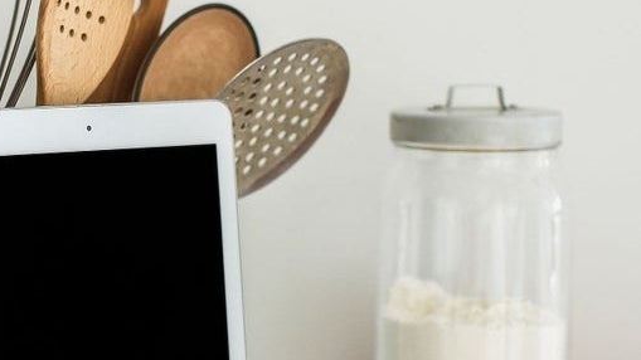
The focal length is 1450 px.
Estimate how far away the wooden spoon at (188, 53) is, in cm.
85.6
